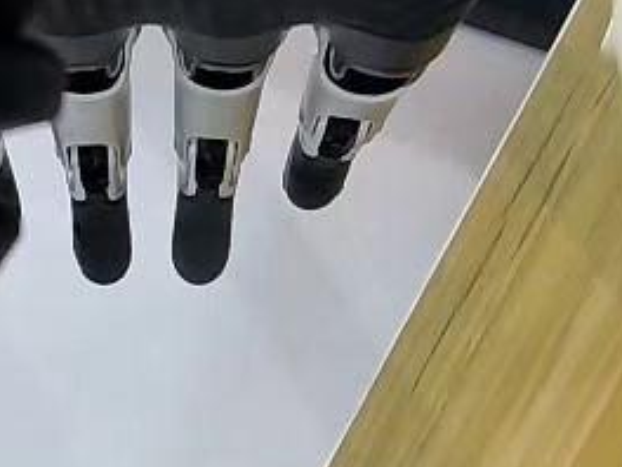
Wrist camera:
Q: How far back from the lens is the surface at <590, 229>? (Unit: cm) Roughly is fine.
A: about 18 centimetres
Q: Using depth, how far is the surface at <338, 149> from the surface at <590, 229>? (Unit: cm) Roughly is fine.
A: about 7 centimetres
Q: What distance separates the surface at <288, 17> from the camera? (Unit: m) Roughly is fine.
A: about 0.08 metres
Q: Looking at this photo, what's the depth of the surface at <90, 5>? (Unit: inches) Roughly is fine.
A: about 3 inches
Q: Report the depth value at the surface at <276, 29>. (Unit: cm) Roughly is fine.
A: about 9 centimetres
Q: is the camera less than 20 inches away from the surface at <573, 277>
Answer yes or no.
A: yes
